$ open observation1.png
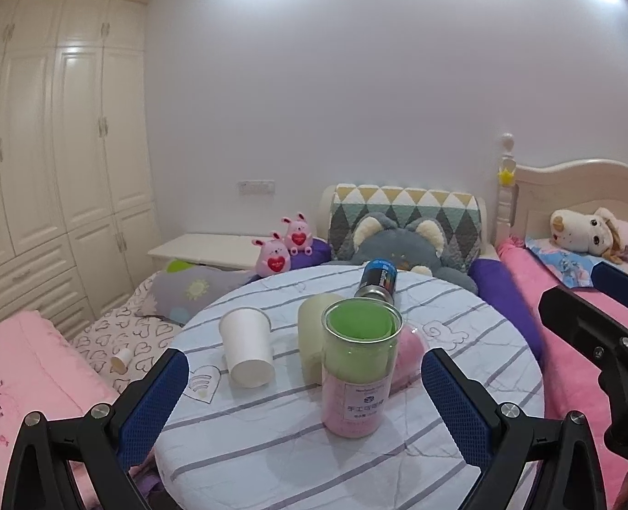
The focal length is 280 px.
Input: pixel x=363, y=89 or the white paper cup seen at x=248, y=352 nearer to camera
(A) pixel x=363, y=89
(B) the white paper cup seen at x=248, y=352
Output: B
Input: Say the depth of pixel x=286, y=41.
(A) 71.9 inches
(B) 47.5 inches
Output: B
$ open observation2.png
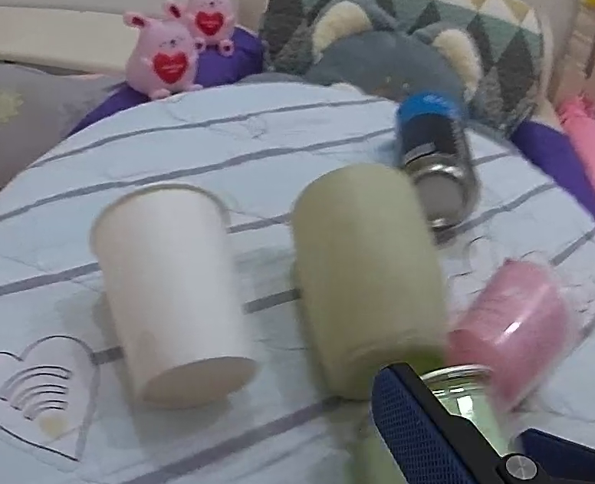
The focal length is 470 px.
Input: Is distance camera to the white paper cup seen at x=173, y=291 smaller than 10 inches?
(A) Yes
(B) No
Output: A
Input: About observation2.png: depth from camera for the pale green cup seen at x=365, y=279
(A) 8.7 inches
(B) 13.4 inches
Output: A
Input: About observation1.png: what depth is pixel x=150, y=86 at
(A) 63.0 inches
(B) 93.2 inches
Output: A
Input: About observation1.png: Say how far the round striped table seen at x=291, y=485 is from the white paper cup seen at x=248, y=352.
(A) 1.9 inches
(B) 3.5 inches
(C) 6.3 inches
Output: C
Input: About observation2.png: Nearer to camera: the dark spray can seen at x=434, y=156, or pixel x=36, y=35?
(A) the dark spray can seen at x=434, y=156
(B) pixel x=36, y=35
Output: A
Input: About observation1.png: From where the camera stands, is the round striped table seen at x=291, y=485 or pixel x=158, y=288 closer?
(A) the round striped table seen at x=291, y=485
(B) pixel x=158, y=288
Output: A
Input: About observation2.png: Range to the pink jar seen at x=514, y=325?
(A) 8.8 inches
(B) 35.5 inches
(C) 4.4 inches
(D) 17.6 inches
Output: A
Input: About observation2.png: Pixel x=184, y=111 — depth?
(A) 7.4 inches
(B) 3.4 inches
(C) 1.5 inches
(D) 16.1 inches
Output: D
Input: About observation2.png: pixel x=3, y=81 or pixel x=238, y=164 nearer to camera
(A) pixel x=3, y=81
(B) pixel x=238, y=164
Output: B
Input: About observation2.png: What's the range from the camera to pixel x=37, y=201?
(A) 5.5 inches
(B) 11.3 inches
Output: B
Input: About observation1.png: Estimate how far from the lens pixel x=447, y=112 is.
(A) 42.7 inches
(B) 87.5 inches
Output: A
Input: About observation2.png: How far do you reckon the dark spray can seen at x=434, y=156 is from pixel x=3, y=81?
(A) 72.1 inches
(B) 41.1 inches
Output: B
